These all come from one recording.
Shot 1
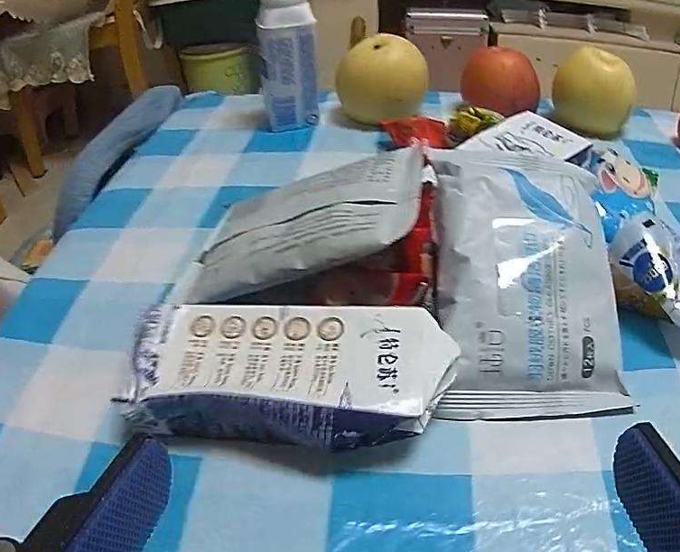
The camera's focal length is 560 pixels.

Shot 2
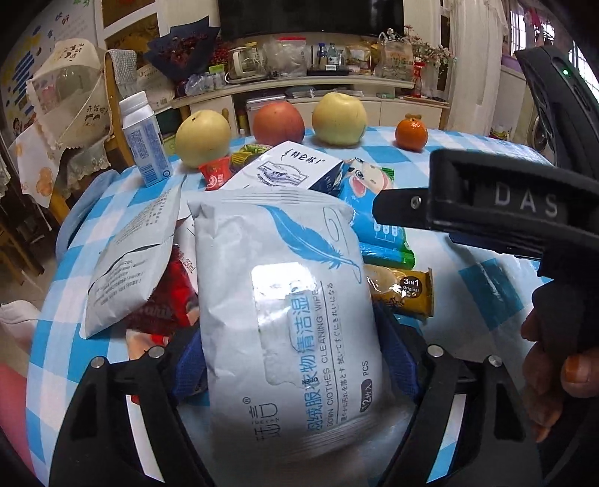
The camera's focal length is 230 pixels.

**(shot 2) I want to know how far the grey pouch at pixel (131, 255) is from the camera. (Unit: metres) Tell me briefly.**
Somewhere near 0.108 metres.

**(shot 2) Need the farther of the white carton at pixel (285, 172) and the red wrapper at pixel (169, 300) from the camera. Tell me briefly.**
I think the white carton.

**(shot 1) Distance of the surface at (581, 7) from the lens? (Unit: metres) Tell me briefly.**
It's 1.310 metres away.

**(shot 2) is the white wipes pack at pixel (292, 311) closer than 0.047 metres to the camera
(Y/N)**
N

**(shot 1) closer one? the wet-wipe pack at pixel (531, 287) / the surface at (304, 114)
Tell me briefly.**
The wet-wipe pack at pixel (531, 287), it seems.

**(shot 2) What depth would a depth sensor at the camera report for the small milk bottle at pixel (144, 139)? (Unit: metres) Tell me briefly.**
0.228 metres from the camera.

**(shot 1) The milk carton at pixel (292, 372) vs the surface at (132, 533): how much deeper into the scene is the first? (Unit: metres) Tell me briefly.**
That's about 0.126 metres.

